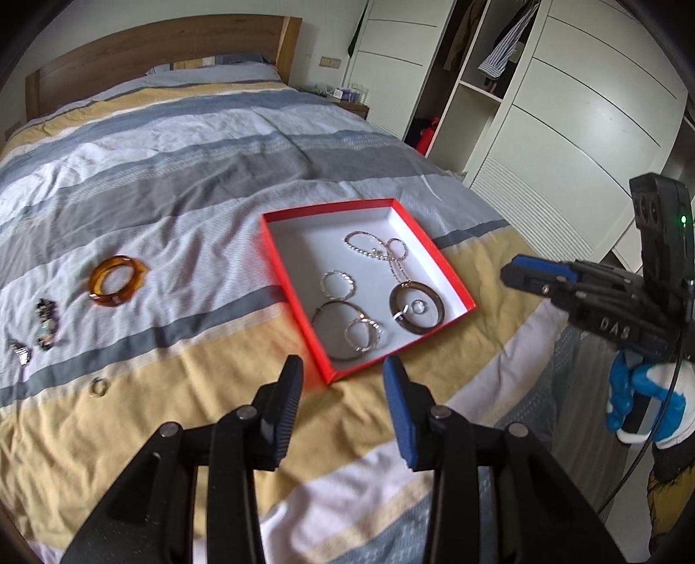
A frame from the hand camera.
distance camera to the spot at (x=451, y=290)	34 centimeters.
the red box at (x=412, y=249) depth	38 centimeters.
depth to the spot at (x=508, y=186)	101 centimeters.
dist the spot at (x=451, y=290) to the red box at (x=412, y=249)	9 centimeters.
